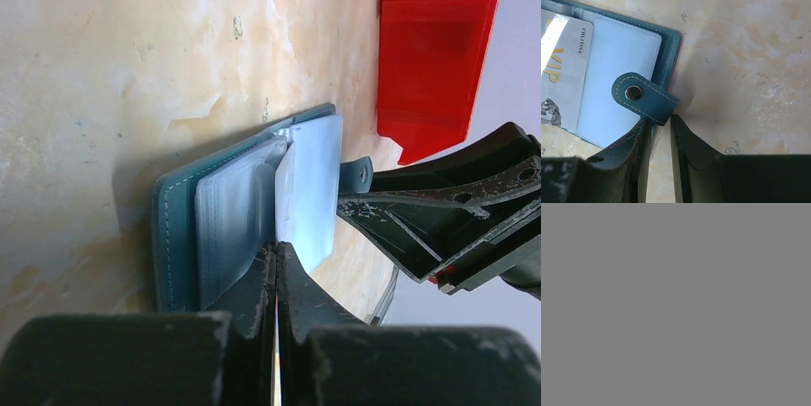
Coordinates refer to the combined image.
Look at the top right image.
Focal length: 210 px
left or right of the gripper, the silver VIP credit card at (549, 68)?
left
how much further does the gripper need to advance to be level with the silver VIP credit card at (549, 68)
Answer in millimetres. No need to be exact. Say it as you would aloud.
thirty-one millimetres
